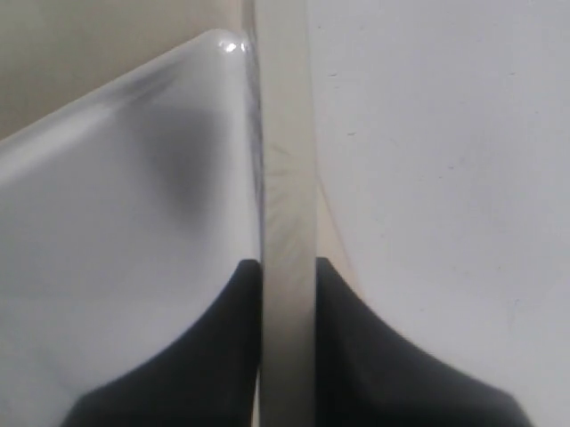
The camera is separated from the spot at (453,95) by 0.297m.
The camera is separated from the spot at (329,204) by 0.440m.
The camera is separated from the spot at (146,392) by 0.057m.
